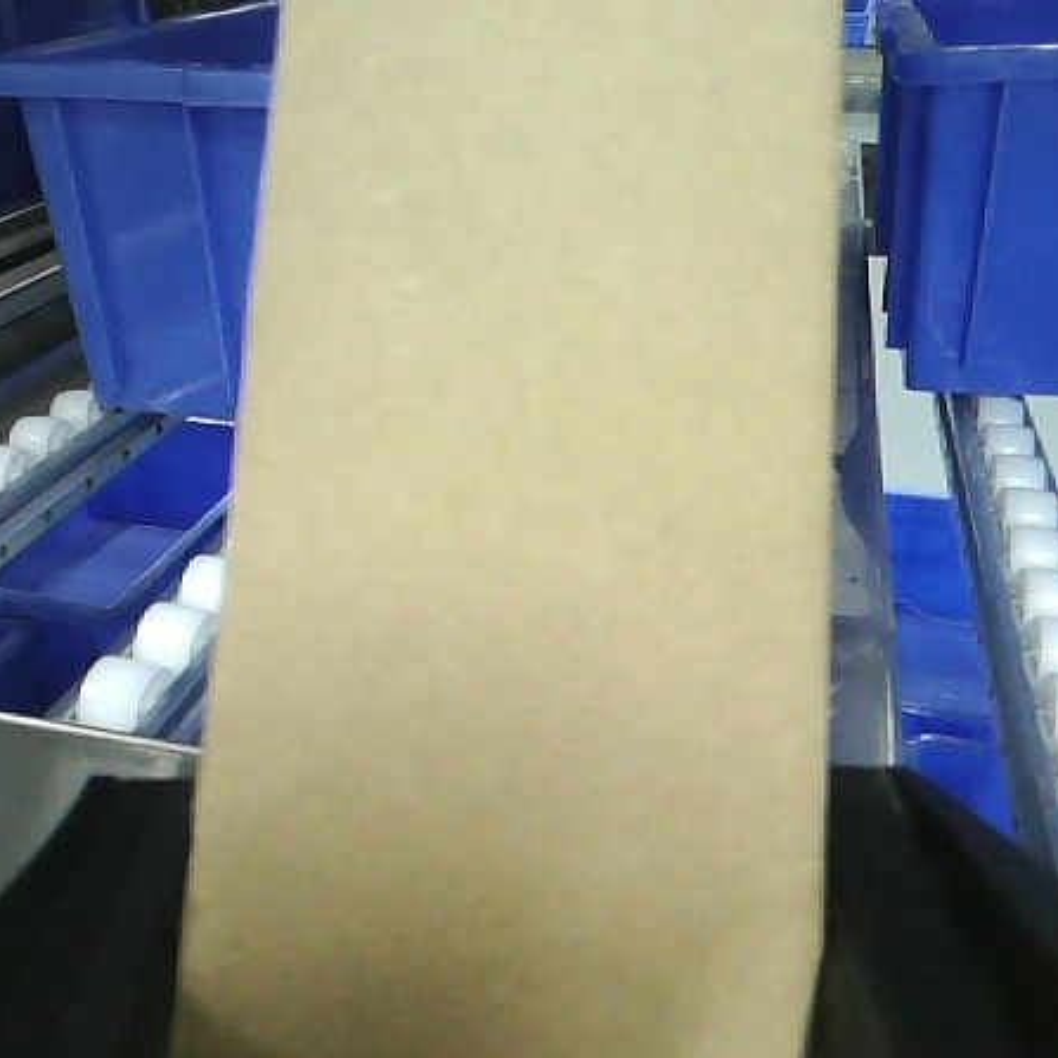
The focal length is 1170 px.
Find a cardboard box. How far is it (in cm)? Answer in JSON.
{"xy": [521, 521], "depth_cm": 8.7}
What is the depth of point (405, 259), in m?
0.091
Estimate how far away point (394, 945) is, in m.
0.087
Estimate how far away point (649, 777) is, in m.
0.086
